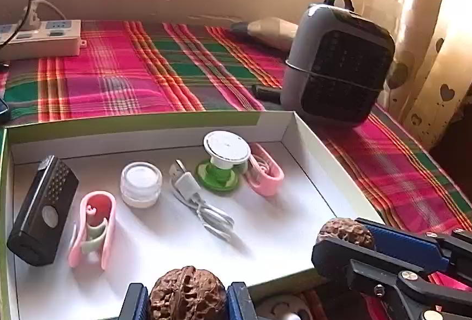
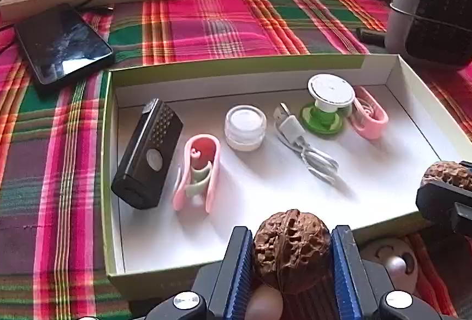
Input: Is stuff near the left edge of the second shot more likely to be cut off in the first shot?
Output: yes
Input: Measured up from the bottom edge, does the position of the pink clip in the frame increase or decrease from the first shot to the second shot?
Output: increase
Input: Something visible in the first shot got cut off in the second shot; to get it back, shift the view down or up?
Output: up
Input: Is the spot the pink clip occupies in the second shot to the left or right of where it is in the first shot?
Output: right
